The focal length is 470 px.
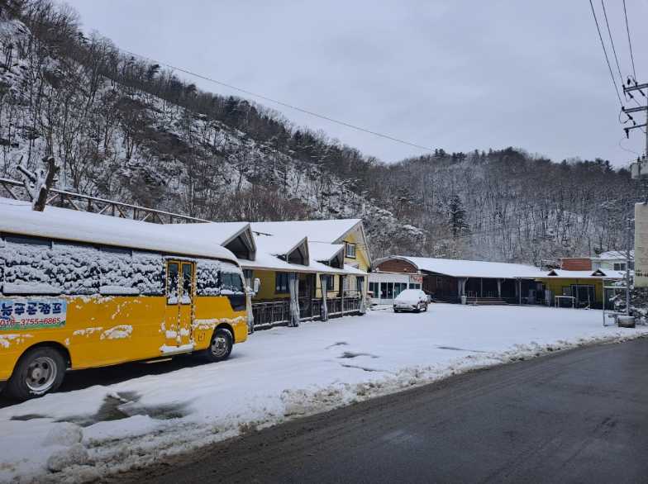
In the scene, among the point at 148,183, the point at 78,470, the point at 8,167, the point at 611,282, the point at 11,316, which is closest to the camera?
the point at 78,470

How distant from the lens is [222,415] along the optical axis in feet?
21.3

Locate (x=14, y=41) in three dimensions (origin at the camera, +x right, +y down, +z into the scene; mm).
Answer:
(-26508, -17165, 39844)

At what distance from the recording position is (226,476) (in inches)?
174

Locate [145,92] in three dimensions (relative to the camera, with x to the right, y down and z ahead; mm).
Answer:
(-27909, -23268, 72562)

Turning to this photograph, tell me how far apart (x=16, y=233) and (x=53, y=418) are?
2726 mm

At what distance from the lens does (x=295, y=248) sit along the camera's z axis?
21656mm

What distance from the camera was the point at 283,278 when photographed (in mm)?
24953

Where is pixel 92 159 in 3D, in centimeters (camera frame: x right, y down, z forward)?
(-1935, -689, 3897)

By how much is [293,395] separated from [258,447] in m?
2.29

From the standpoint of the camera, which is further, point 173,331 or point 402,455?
point 173,331

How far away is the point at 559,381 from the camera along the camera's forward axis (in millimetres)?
9531

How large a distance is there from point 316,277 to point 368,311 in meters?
5.29

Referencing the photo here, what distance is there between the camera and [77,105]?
133ft

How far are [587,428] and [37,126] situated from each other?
43.7 m

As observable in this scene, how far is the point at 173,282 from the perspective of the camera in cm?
977

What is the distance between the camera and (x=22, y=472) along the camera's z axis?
4383 millimetres

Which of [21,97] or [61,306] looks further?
[21,97]

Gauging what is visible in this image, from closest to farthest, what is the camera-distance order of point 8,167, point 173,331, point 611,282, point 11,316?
point 11,316 < point 173,331 < point 8,167 < point 611,282

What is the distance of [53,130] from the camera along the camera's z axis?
125ft

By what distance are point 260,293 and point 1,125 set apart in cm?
2842

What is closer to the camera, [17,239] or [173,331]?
[17,239]

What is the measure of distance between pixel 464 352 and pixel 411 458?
30.0ft
